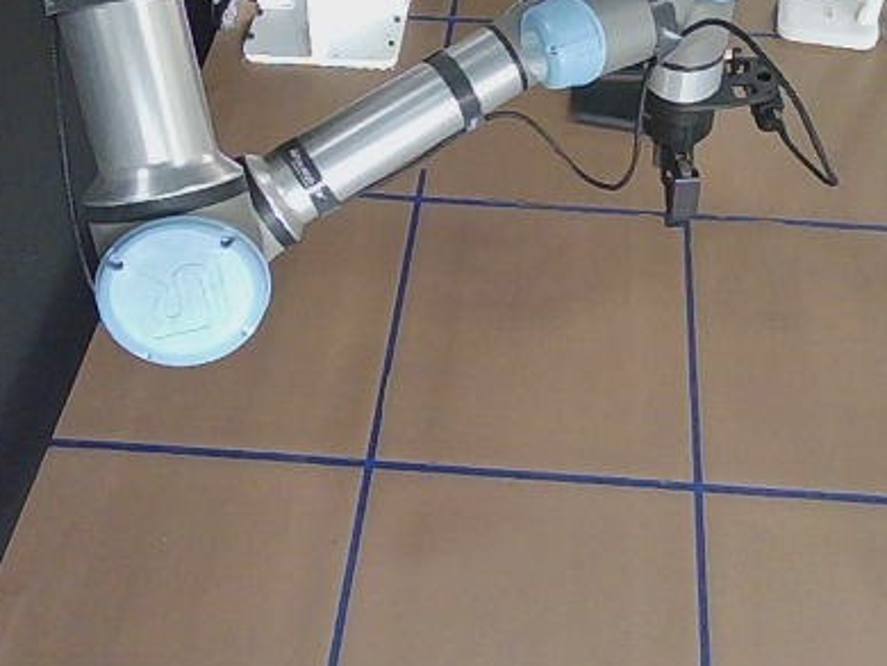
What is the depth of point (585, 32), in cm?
69.2
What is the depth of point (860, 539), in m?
0.973
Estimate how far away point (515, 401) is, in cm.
106.8
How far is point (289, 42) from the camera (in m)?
1.428
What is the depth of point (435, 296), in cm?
115.9
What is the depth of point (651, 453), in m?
1.033
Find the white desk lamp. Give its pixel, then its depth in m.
(799, 14), 1.455 m
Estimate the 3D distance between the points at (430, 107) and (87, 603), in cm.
67.9
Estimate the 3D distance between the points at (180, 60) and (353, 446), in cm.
58.2
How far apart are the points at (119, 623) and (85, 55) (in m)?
0.665
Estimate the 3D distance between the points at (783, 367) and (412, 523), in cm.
50.9
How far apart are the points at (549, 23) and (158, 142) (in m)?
0.314
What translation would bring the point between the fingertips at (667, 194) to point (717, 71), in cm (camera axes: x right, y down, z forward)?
1.8, -10.8, -17.3
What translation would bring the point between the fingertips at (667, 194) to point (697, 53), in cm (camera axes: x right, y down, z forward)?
-0.7, -11.8, -20.6
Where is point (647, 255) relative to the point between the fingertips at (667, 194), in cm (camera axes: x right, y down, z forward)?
0.9, 7.8, 23.3
